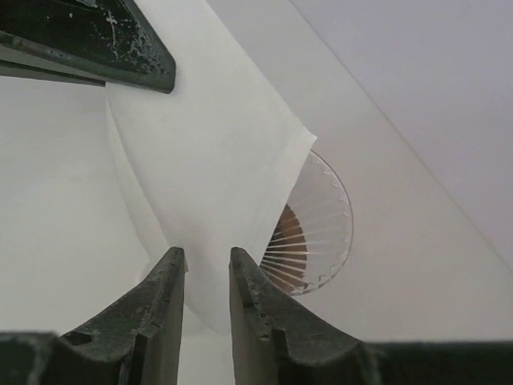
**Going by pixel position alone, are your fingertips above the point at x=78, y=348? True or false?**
true

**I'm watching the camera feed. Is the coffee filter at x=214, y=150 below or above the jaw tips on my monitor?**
above

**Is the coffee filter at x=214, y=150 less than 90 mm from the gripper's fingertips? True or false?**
true

